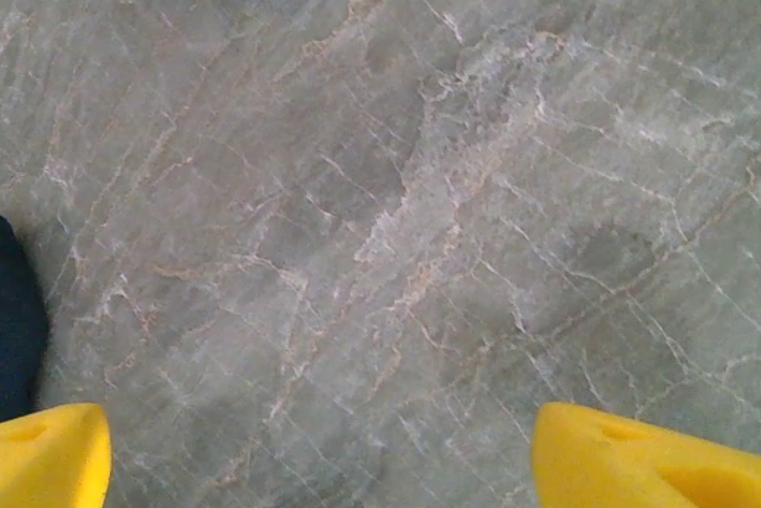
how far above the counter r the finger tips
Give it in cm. 10 cm
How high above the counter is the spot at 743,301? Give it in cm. 0 cm
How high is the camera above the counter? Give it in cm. 19 cm
